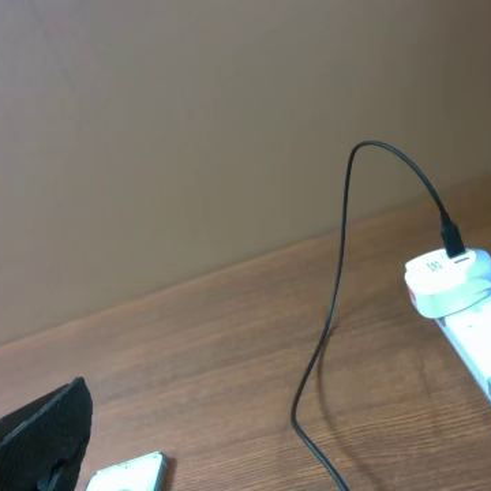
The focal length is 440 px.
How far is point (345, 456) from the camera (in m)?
0.30
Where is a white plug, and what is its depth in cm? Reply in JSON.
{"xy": [449, 281], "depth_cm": 33.9}
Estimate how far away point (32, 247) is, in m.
0.63
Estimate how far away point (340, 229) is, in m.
0.63
